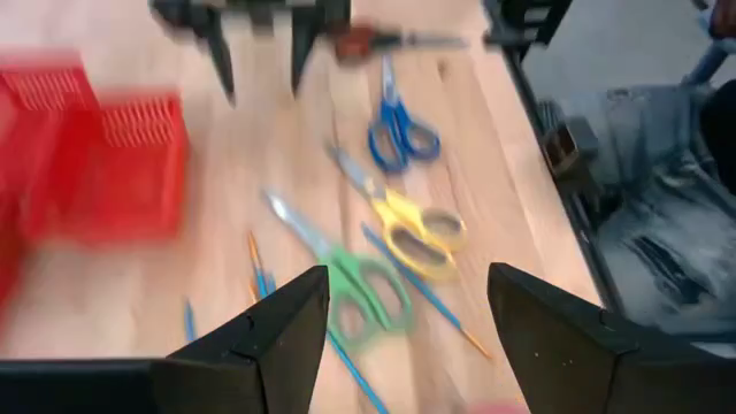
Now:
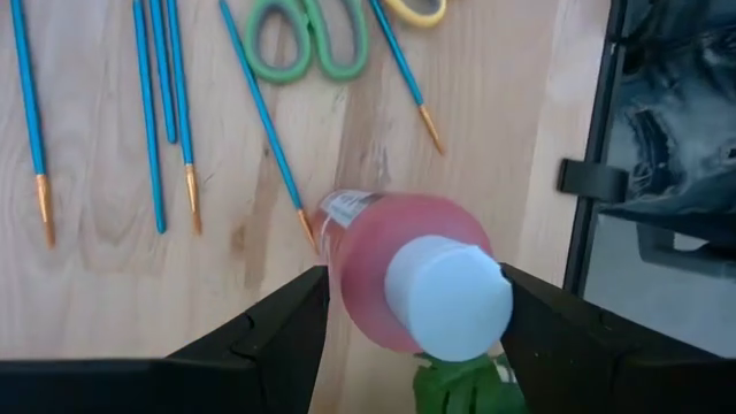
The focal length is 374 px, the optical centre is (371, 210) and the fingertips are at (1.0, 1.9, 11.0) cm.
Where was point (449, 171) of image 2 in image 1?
[499, 373]
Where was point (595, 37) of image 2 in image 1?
[566, 235]
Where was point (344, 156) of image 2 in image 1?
[419, 388]
